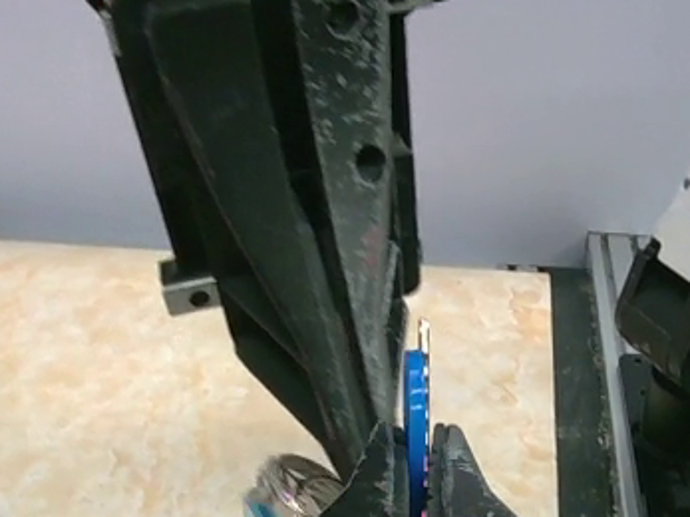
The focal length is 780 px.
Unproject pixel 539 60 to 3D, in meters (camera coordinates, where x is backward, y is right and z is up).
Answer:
(-0.712, 0.177, 0.178)

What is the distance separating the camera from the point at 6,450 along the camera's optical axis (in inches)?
22.01

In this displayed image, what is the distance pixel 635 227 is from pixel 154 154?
0.67 metres

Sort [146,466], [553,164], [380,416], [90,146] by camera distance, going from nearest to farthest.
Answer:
1. [380,416]
2. [146,466]
3. [553,164]
4. [90,146]

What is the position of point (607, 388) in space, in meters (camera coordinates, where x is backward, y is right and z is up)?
(-0.578, 0.203, -0.100)

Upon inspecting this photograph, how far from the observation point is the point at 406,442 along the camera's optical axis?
0.13 meters

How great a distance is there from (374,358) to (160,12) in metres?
0.09

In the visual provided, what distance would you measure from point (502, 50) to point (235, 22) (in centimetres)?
58.1

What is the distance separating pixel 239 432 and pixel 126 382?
0.11 m

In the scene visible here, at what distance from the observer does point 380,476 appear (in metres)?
0.12

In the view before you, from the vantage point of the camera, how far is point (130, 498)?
1.680 feet

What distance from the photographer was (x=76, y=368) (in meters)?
0.64

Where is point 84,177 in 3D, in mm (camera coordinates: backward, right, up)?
(-869, -275, 83)

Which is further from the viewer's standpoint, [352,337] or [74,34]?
[74,34]

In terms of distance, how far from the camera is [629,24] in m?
0.68

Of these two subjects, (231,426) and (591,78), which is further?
(591,78)

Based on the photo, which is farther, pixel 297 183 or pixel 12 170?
pixel 12 170

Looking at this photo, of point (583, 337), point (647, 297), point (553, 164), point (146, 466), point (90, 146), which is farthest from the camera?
point (90, 146)

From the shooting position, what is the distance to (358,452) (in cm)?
17.4

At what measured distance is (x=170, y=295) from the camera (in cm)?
23.2

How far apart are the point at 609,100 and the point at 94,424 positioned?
0.52 meters

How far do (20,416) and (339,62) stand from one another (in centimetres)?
50.3

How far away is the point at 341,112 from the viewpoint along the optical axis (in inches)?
7.16
